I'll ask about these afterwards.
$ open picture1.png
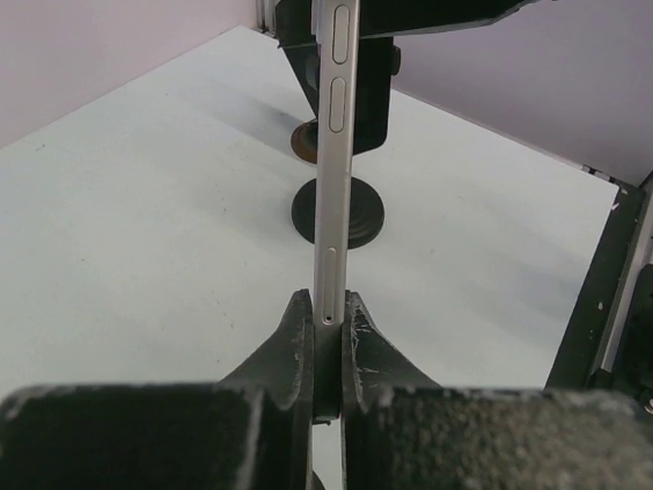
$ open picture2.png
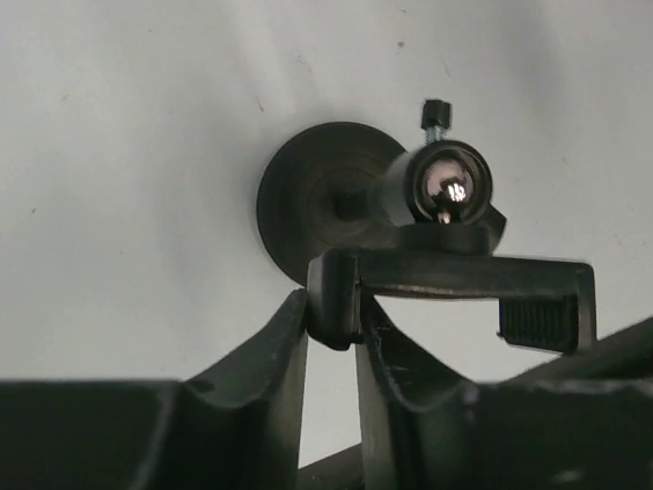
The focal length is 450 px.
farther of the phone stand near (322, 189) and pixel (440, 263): phone stand near (322, 189)
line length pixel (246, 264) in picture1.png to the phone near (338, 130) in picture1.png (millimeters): 413
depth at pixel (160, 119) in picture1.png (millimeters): 653
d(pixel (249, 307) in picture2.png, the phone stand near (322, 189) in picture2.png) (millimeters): 89
